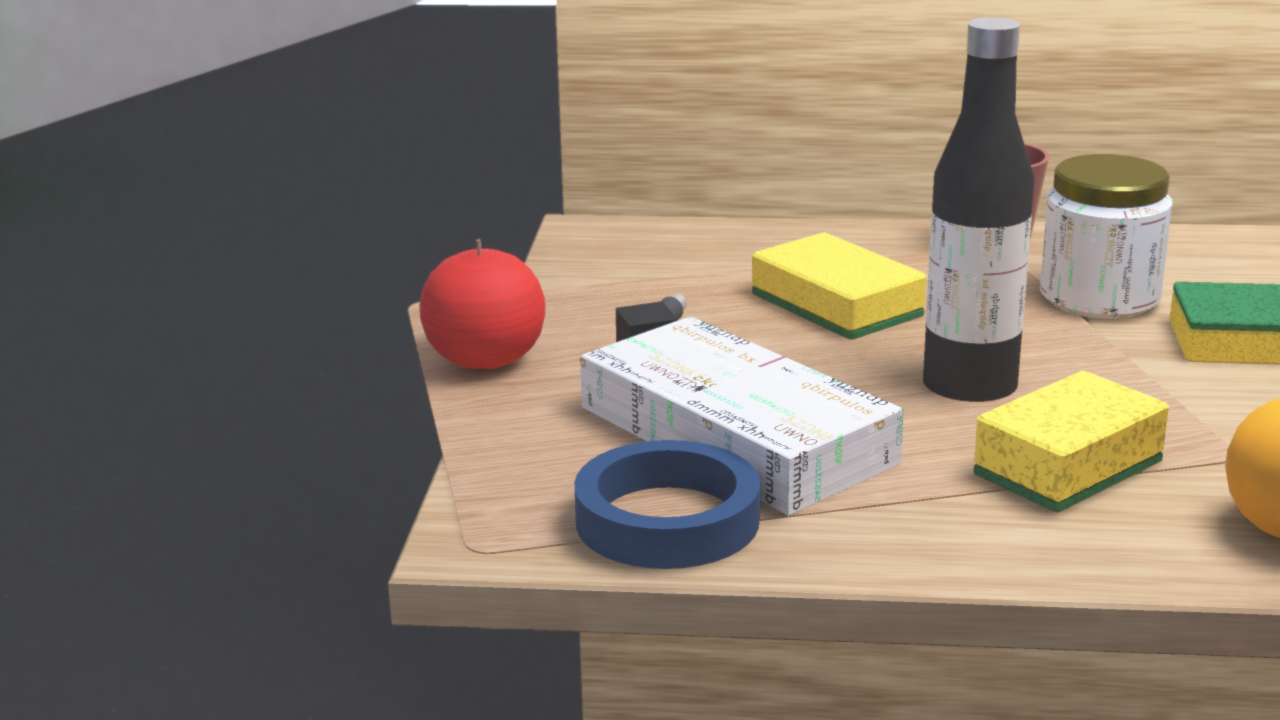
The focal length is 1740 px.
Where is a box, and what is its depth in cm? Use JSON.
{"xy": [745, 409], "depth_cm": 100.0}
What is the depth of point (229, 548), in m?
2.495
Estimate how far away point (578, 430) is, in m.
1.061
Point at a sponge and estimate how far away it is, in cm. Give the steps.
Pixel: (1070, 440)
Edges: (984, 478), (1162, 401)
Size in the image = sqrt((1162 - 984)^2 + (478 - 401)^2) = 194 px
Physical size: about 11.2 cm
Distance = focal length * physical size / size in the image = 1740 * 11.2 / 194 = 100.5 cm
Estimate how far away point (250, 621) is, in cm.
232.0
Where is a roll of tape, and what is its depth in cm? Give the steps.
Pixel: (667, 534)
Edges: (575, 504), (759, 504)
Size in the image = 759 - 575 = 184 px
Physical size: about 9.8 cm
Distance = focal length * physical size / size in the image = 1740 * 9.8 / 184 = 92.7 cm
